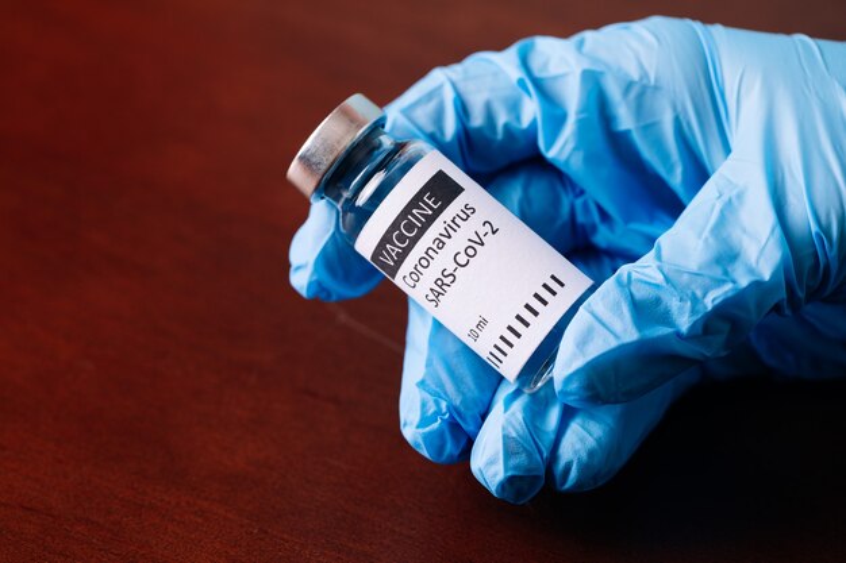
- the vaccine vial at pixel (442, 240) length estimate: 2 in
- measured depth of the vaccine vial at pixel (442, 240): 9 in
